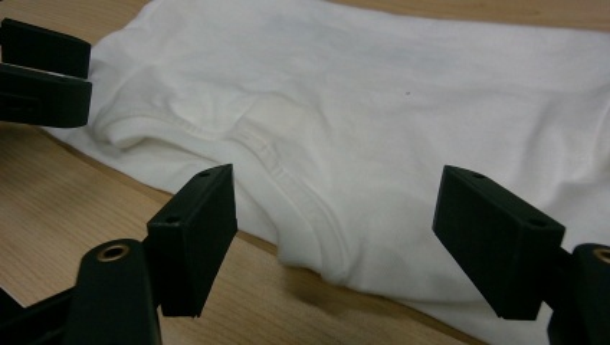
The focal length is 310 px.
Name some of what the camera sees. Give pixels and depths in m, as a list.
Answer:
- ribbed collar [288, 176]: 0.153 m

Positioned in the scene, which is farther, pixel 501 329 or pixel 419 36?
pixel 419 36

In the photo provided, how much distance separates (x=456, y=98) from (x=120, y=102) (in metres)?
0.208

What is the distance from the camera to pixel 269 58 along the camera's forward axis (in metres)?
0.228

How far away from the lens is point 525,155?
5.93 inches

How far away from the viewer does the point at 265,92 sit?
200 mm

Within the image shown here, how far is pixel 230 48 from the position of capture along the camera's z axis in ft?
0.792

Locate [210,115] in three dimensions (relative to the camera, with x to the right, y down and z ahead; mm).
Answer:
(-57, -34, 189)

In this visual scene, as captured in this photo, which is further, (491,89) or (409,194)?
(491,89)

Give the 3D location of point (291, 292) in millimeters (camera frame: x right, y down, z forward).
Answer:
(-5, 45, 117)

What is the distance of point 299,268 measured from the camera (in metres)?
0.124

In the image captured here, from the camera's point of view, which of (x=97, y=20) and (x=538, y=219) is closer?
(x=538, y=219)

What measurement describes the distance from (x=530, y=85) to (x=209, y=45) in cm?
22.5

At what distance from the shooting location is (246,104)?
19.4cm

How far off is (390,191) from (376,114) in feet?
0.183

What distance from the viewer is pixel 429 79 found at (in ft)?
0.646

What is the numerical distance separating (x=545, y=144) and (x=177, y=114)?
0.203 m

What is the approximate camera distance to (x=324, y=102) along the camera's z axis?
189mm
